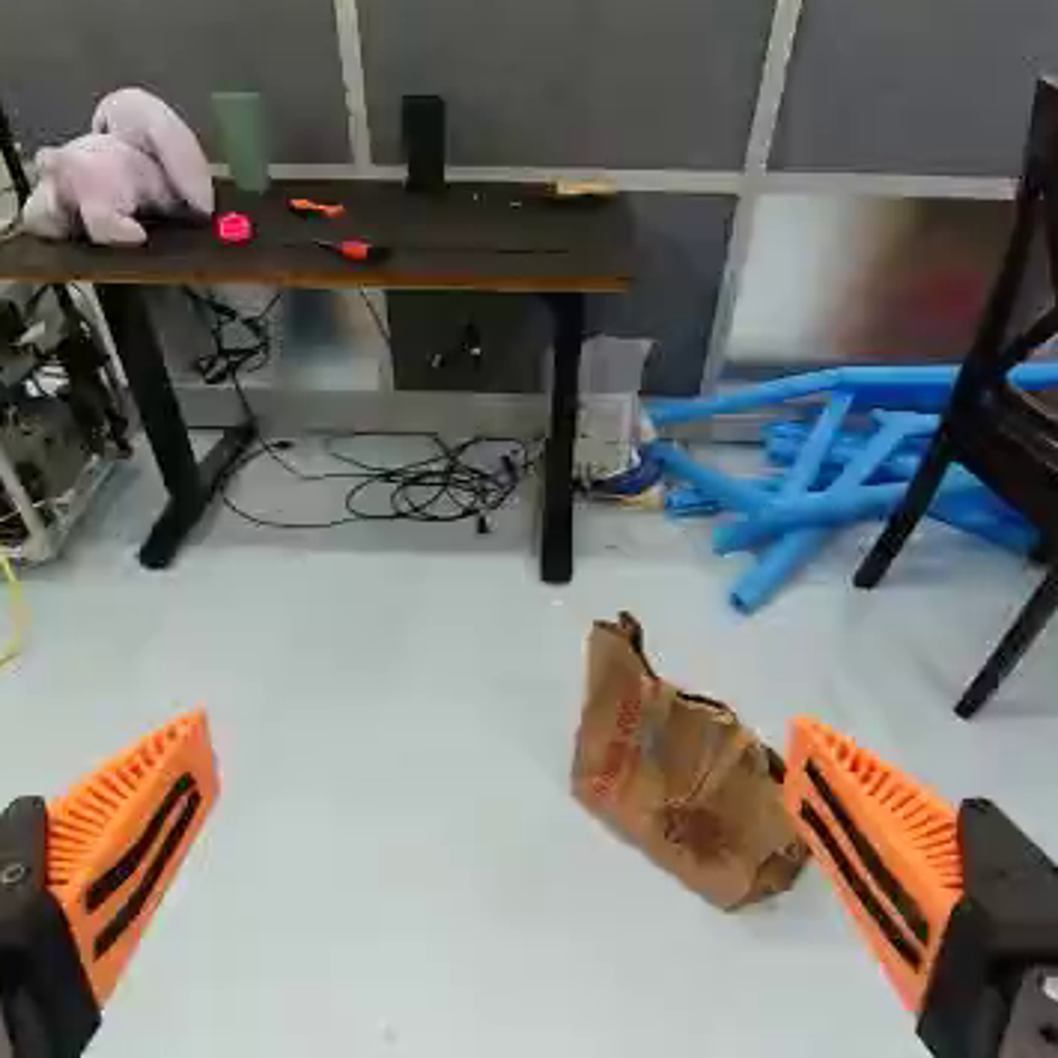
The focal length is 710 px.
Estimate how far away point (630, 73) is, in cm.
143.7
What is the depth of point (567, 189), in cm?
150.2
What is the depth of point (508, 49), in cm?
142.2
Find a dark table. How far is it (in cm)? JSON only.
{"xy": [549, 233], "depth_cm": 129.6}
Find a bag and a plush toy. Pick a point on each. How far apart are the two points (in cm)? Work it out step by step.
Bag: at (669, 770), depth ≈ 98.4 cm
Plush toy: at (120, 168), depth ≈ 117.9 cm
Difference in the image plane ≈ 129.7 cm
Depth difference = 117.9 − 98.4 = 19.5 cm
Total distance = √(difference in the image plane² + depth difference²) = √(129.7² + 19.5²) = 131.2 cm
